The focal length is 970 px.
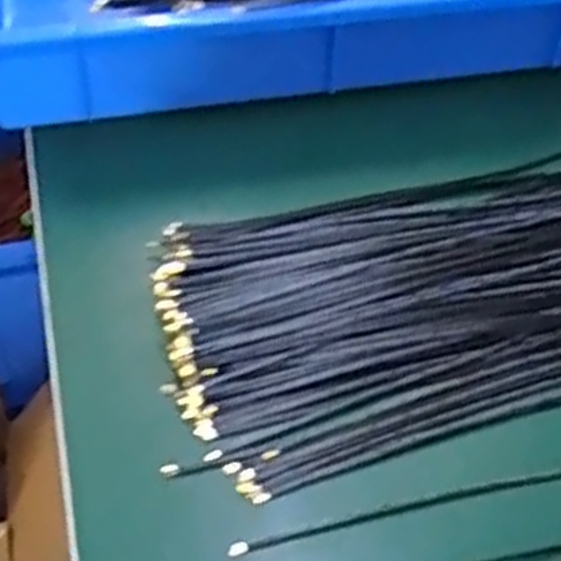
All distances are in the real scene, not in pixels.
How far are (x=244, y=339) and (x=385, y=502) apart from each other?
0.10 metres

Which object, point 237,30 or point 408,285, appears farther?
point 237,30

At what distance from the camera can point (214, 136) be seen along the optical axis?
0.59m

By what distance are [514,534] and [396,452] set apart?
0.06 m

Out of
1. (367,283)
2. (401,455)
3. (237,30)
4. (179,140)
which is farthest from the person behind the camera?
(179,140)

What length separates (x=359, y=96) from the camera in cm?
62.3

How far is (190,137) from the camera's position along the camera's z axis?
593 mm

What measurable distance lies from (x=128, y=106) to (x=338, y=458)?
264mm

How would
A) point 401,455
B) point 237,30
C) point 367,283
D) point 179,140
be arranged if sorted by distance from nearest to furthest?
point 401,455
point 367,283
point 237,30
point 179,140

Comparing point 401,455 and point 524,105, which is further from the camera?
point 524,105

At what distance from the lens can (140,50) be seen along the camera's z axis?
1.794 ft

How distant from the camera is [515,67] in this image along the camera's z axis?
2.024ft

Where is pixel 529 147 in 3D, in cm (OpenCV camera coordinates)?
(15.2, -8.1, 58.3)

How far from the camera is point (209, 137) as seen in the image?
593 mm

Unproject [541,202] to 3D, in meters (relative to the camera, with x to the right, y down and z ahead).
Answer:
(0.145, -0.043, 0.536)

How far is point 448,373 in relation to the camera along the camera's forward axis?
18.35 inches

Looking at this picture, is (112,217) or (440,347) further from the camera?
(112,217)

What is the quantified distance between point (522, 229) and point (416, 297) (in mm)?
72

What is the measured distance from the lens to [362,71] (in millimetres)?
593

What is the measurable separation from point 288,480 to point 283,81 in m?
0.26

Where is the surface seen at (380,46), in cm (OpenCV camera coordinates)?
(6.0, -14.2, 57.8)

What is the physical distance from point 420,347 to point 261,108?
0.21 metres

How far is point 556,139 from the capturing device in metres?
0.58
